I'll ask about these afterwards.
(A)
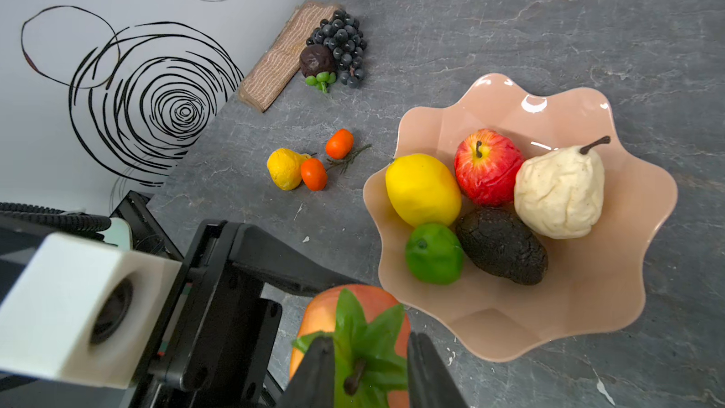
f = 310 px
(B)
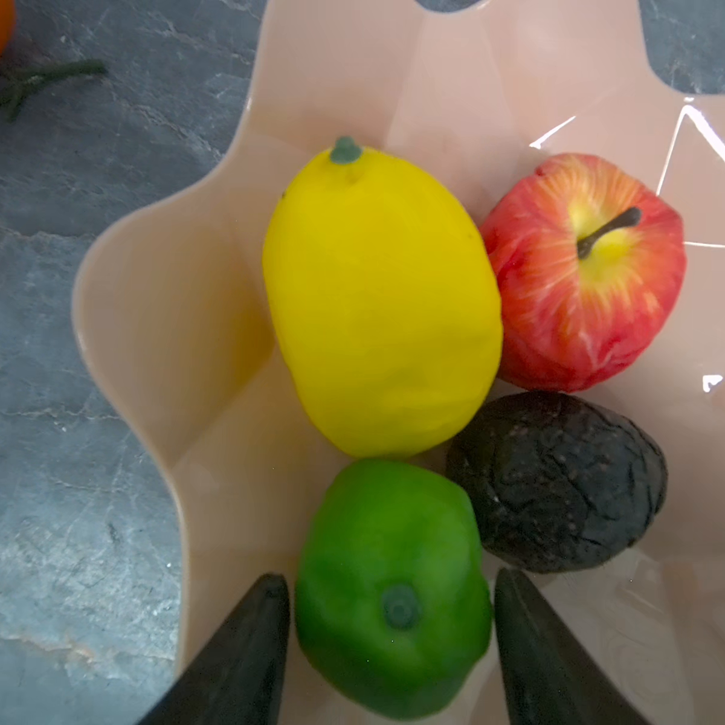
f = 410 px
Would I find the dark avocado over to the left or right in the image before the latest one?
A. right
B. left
A. right

